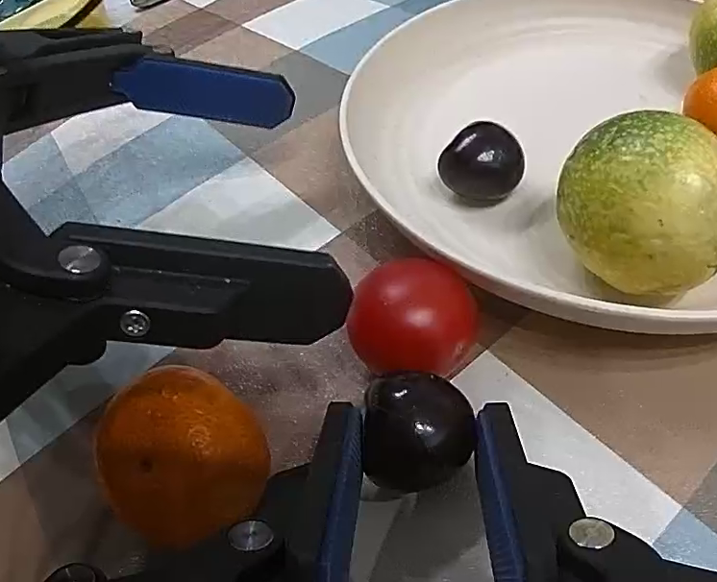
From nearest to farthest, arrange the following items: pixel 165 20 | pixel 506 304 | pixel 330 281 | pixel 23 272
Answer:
pixel 23 272 → pixel 330 281 → pixel 506 304 → pixel 165 20

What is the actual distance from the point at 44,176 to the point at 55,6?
0.47 m

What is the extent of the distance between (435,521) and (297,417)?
0.05 m

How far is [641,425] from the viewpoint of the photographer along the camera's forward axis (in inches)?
5.13

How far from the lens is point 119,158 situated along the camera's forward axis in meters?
0.25

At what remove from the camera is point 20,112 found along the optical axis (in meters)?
0.14

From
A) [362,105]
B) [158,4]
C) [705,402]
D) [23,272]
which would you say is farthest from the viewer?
[158,4]

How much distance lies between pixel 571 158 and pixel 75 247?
0.378ft

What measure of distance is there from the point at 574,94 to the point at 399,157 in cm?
8.0

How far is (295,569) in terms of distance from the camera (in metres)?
0.08

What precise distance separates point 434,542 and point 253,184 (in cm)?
14.7

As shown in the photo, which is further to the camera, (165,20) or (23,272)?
(165,20)

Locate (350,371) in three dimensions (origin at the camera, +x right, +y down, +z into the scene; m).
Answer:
(-0.002, 0.022, 0.158)

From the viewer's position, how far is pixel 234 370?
0.17m

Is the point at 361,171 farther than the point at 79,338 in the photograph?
Yes

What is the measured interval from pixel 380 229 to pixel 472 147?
41 mm

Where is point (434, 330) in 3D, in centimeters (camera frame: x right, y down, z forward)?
(1.7, 0.9, 13.1)

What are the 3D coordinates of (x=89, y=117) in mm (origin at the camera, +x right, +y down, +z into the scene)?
(-150, -94, 292)

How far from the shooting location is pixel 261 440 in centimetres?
12.7

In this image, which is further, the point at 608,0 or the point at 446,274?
the point at 608,0

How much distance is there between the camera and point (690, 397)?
132 mm

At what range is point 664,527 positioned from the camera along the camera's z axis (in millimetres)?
113

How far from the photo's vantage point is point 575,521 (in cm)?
7.8
